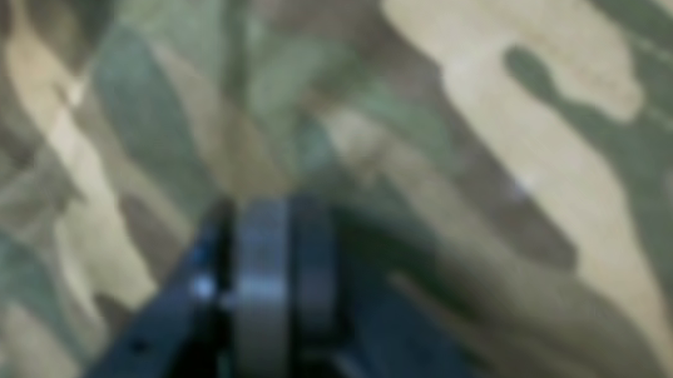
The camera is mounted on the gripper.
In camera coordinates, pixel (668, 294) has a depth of 98 mm.
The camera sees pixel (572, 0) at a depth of 112 mm.
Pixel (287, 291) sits 85 mm from the camera.
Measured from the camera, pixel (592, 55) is 110 mm away.
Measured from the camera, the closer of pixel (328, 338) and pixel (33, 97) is pixel (328, 338).
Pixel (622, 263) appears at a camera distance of 101 mm.
